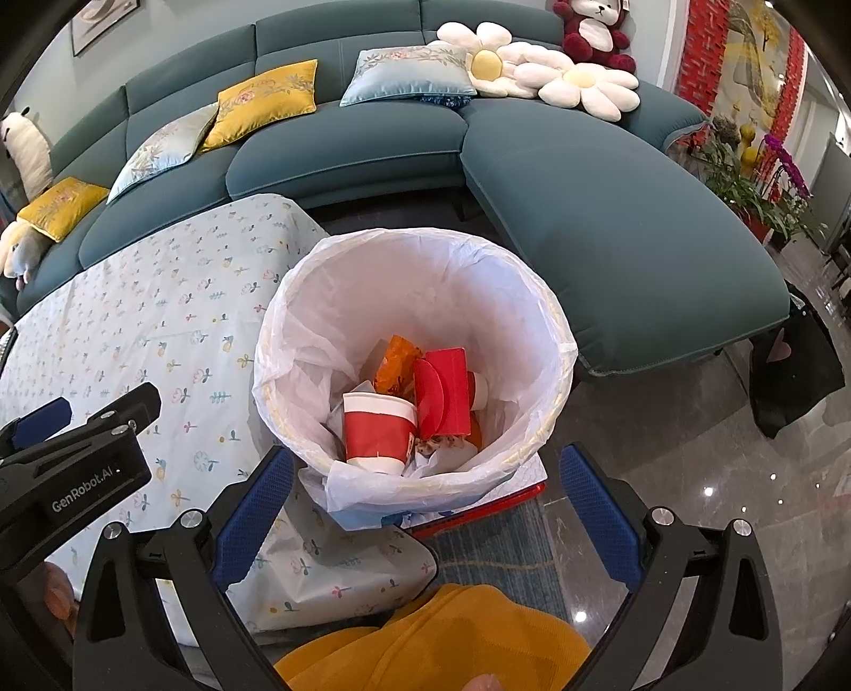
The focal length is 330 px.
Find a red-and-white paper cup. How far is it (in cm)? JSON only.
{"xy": [379, 426], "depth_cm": 33.4}
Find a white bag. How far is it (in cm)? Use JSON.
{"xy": [439, 288], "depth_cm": 36.1}
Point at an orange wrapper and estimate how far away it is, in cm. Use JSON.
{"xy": [394, 377], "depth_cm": 39.0}
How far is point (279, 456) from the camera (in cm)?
10.1
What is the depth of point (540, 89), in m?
0.898
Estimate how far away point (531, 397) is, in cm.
26.8
